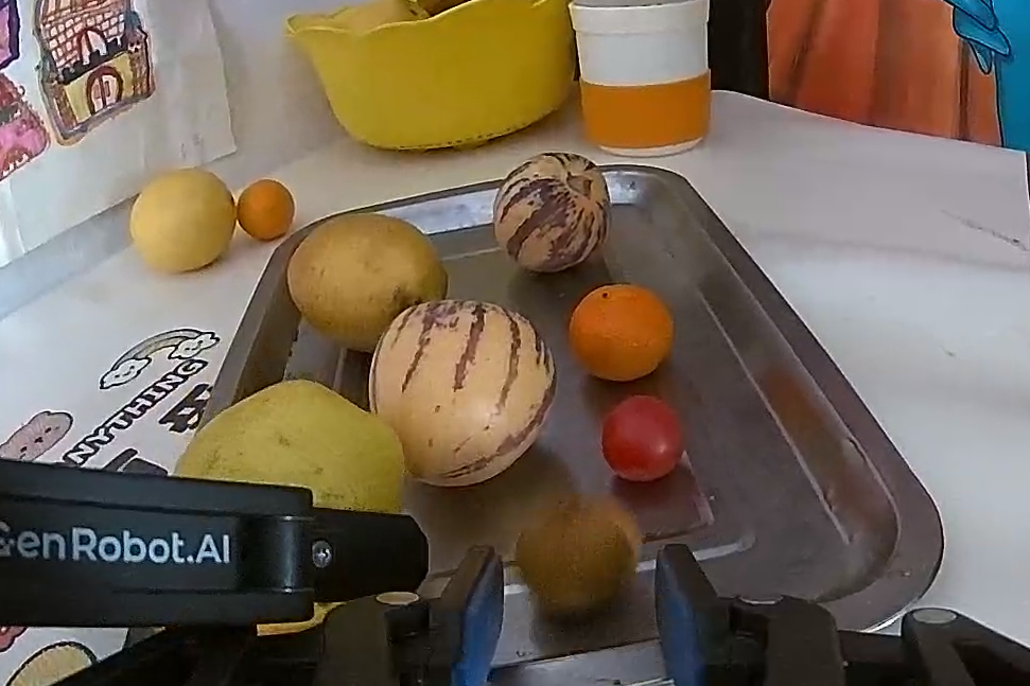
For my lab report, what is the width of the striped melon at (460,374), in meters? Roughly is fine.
0.05
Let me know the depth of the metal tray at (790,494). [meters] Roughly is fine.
0.21
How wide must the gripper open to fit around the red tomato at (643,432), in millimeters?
22
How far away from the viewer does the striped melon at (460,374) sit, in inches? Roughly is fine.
8
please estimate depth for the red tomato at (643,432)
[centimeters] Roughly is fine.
22
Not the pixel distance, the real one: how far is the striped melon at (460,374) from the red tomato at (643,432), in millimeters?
52
